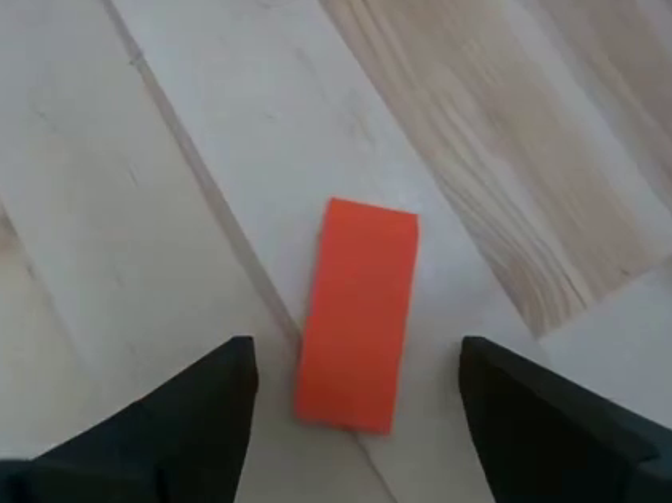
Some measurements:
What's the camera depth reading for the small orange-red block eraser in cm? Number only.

10.2

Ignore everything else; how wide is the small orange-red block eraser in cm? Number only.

1.9

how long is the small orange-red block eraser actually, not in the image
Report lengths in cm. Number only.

4.4

